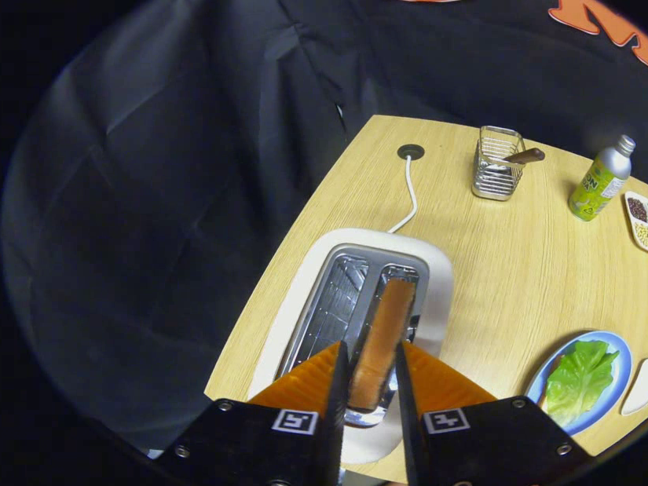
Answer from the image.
The camera sees the wood-grain table at (531, 264) at a depth of 11 in.
The camera sees the white toaster at (429, 279) at a depth of 7 in.
The camera sees the point at (250, 370) at a depth of 13 in.
The camera sees the point at (304, 91) at a depth of 26 in.
